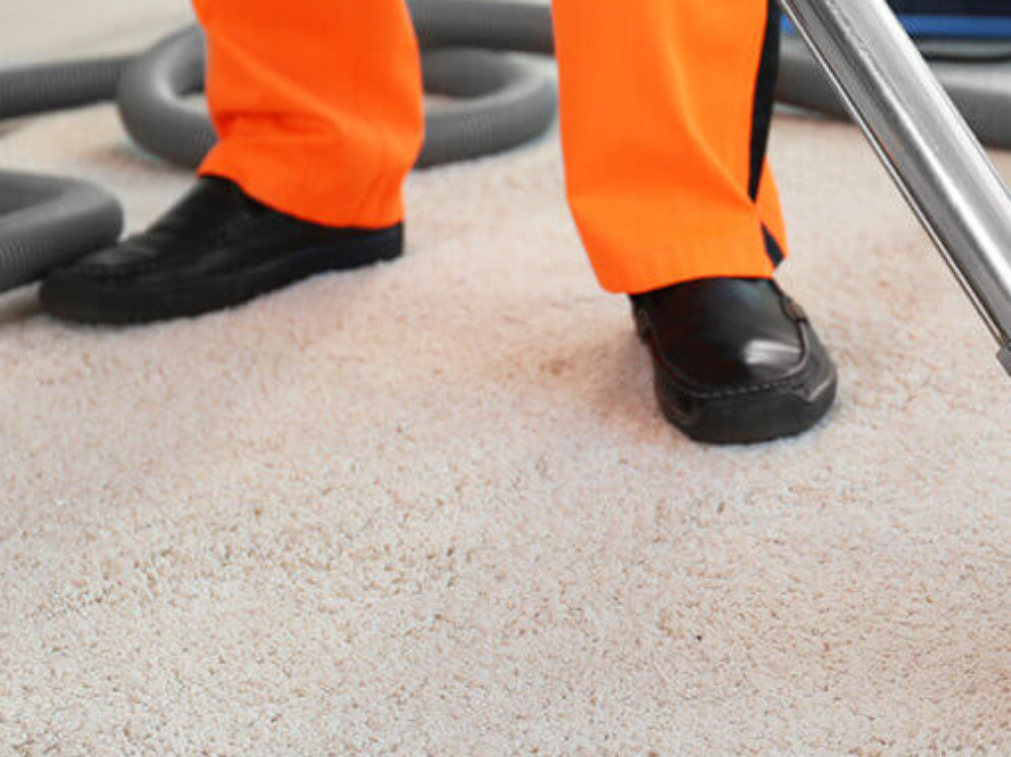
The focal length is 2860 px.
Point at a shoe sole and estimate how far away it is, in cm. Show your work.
Location: (224, 286)
Endpoints: (58, 318), (403, 244)
Span in the image = √((403 − 58)² + (318 − 244)²) = 353 px
Physical span ≈ 26.3 cm
Distance from the camera = focal length × physical span / span in the image = 2860 × 26.3 / 353 = 213.1 cm
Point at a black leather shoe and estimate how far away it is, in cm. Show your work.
Location: (209, 262)
Endpoints: (38, 294), (399, 224)
Span in the image = √((399 − 38)² + (294 − 224)²) = 368 px
Physical span ≈ 27.3 cm
Distance from the camera = focal length × physical span / span in the image = 2860 × 27.3 / 368 = 212.2 cm
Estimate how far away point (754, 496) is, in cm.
180.0
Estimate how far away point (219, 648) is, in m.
1.666
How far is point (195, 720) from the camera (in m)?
1.604
